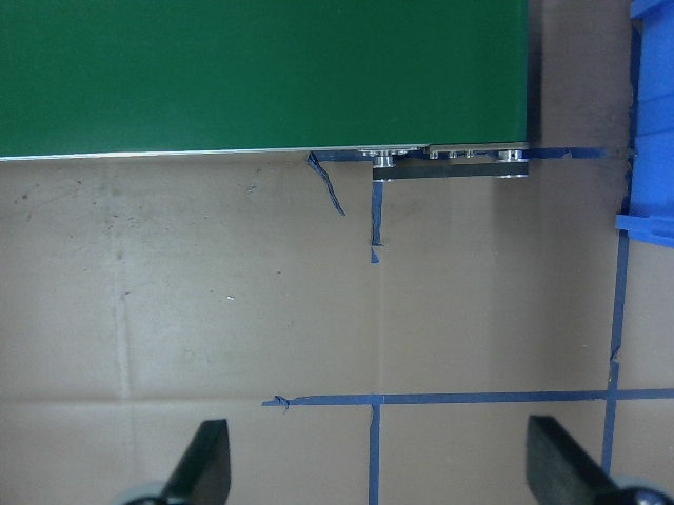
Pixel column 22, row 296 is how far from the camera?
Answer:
0.470 m
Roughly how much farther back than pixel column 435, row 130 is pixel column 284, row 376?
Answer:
0.101 m
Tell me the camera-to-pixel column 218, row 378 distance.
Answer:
0.483 m
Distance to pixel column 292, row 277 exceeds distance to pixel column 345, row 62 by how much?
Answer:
0.092 m
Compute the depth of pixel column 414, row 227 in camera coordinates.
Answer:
0.464 m
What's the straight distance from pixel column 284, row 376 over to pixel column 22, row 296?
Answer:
0.264 m
